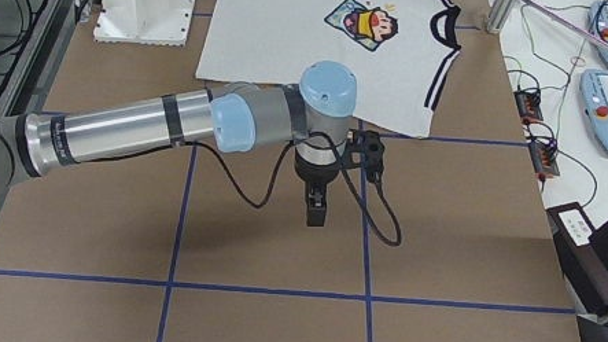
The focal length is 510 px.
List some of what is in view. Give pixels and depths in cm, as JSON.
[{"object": "orange grey usb hub", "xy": [529, 105], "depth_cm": 138.1}, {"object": "metal reacher grabber tool", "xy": [583, 32], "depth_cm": 155.9}]
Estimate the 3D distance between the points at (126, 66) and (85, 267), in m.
0.561
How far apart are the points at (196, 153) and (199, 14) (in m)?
0.488
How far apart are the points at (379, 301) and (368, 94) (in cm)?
53.4
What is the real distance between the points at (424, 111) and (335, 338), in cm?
60.1
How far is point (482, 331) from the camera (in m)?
0.971
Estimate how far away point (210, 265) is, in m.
1.046
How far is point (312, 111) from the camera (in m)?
0.655
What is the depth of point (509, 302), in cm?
100.3
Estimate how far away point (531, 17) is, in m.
1.633
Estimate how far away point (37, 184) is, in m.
1.151
